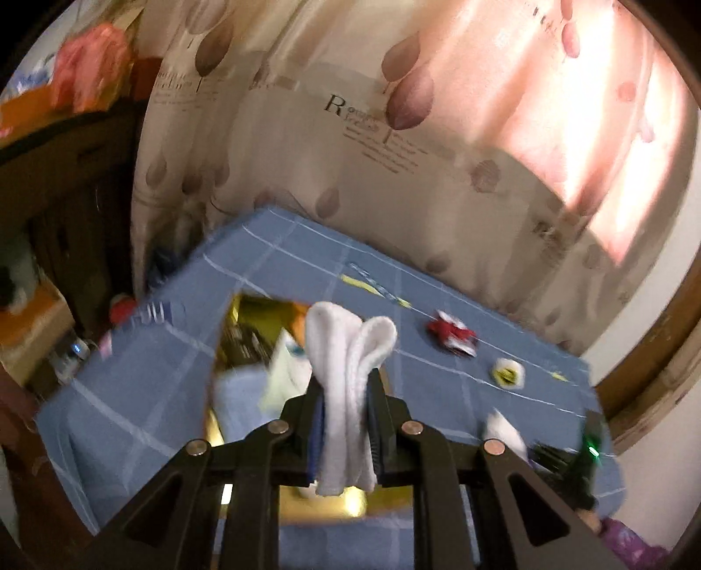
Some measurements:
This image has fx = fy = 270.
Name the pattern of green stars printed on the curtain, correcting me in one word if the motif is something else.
Leaves
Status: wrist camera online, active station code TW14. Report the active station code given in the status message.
The active station code is TW14.
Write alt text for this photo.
A black gripper holds a white cloth item over an open box on a blue-covered surface in front of a leaf-print curtain.
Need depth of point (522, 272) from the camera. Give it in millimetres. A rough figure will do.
581
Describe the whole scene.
A black two-fingered gripper holds a soft white cloth item above an open box on a surface covered with blue, white-lined fabric. A few small items lie scattered on the fabric, including a red and white one and a white and yellow one. Behind it hangs a beige curtain with a leaf print, lit by pinkish light at the upper right, and a dark wooden piece of furniture stands on the left.
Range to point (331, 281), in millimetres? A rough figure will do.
464
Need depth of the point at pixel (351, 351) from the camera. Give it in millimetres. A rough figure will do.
119
